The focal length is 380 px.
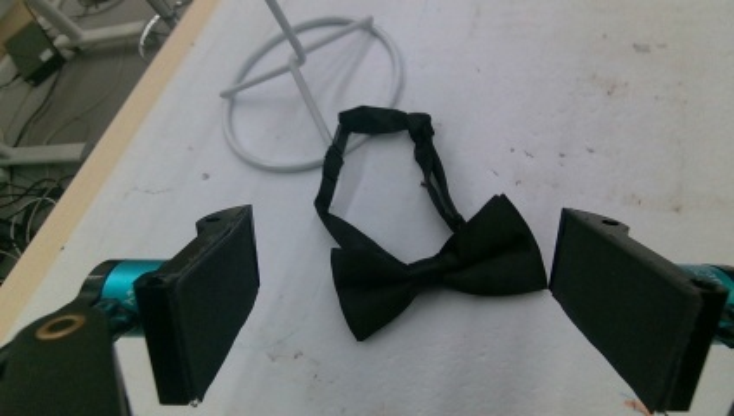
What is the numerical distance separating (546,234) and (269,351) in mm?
156

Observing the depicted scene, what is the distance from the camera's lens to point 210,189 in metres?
0.26

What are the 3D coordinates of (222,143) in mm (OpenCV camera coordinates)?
(-106, -48, 275)

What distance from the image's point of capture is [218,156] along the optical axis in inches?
10.63

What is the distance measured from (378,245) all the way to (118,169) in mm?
229

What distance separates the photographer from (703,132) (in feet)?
0.61

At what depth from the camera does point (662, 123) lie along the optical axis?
192 millimetres

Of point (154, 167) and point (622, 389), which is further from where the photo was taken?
point (154, 167)

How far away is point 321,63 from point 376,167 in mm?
105

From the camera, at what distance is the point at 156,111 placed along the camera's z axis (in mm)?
311

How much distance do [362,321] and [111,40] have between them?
1875mm

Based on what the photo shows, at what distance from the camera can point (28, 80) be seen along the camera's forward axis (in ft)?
5.33

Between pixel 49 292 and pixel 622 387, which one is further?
pixel 49 292

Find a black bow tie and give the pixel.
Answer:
(431, 264)

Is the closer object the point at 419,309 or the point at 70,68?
the point at 419,309

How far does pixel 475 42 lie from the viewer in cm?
24.8

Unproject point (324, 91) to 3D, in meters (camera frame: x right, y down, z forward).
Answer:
(-0.031, -0.083, 0.268)

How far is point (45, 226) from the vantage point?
322mm
